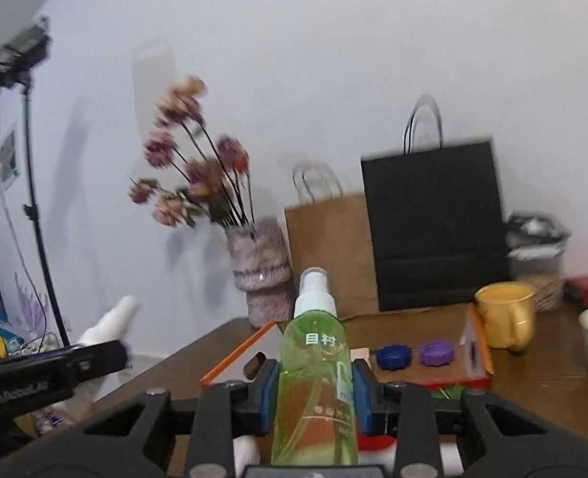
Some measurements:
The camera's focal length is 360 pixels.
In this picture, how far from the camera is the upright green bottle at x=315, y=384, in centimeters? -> 12.0 centimeters
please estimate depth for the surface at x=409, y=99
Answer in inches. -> 26.9 inches
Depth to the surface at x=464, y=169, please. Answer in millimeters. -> 563 millimeters
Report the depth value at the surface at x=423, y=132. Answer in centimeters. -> 68.4 centimeters
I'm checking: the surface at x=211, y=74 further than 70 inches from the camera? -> no
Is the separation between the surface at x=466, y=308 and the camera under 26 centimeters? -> no
